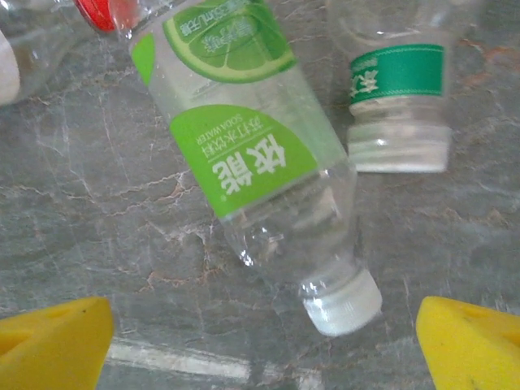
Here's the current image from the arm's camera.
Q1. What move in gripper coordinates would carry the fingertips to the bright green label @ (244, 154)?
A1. Left: 0.7 centimeters, up: 3.5 centimeters, forward: 3.8 centimeters.

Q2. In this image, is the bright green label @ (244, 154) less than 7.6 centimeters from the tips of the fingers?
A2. Yes.

